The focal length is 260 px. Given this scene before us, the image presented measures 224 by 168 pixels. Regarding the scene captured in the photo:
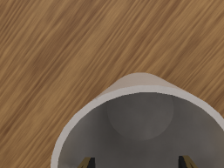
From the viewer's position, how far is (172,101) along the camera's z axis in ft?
0.651

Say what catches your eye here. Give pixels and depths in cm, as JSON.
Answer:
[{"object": "cup", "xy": [145, 164], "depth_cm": 17.9}]

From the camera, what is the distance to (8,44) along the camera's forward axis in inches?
8.02

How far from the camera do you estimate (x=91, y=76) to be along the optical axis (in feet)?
0.668

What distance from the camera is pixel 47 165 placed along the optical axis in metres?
0.224

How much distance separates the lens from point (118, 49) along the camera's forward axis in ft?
0.647

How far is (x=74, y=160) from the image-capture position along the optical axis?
0.134 metres
